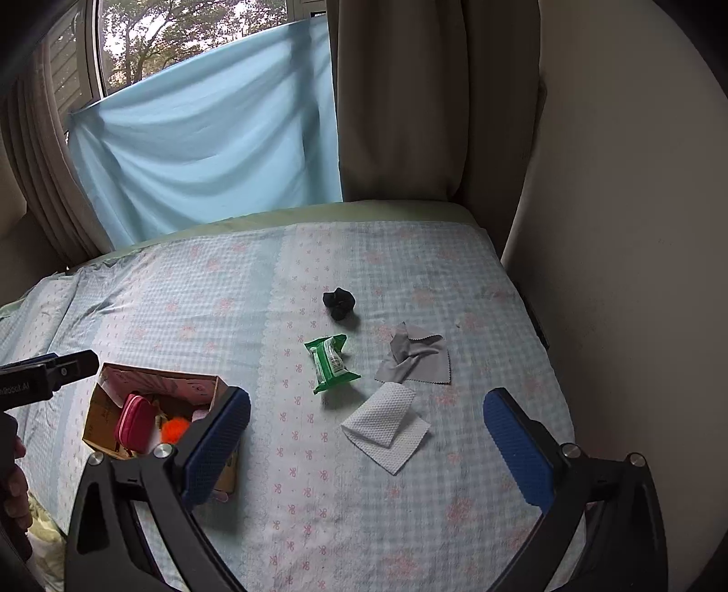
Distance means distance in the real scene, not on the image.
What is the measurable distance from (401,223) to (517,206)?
39.6 centimetres

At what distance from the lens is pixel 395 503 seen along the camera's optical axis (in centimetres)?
32.5

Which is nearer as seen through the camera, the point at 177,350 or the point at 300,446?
the point at 300,446

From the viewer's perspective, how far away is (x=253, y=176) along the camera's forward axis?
0.91 meters

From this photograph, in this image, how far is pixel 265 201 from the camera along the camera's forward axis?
3.303 feet

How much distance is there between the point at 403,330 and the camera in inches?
19.65

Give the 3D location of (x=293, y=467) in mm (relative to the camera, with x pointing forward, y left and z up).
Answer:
(366, 106, -234)

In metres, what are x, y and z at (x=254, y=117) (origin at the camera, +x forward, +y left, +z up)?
(0.734, 0.378, 0.667)

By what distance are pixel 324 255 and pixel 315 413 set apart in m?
0.37

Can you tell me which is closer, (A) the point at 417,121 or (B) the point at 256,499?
(B) the point at 256,499

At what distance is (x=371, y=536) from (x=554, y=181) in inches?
32.92

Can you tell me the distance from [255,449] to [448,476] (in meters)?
0.30

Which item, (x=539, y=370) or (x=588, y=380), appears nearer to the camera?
(x=539, y=370)

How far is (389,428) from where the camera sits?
389 millimetres

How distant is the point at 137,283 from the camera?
648 mm

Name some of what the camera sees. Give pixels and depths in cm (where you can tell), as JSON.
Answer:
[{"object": "black scrunchie", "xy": [338, 302], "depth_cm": 51.1}, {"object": "pink pouch", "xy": [134, 423]}, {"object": "wall", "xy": [628, 227]}, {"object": "cardboard box", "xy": [98, 419]}, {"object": "light blue curtain", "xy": [204, 150], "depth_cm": 78.8}, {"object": "green wipes pack", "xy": [331, 362], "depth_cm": 42.5}]

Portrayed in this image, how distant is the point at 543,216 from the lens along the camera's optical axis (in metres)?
0.62

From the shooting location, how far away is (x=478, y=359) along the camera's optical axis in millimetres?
457
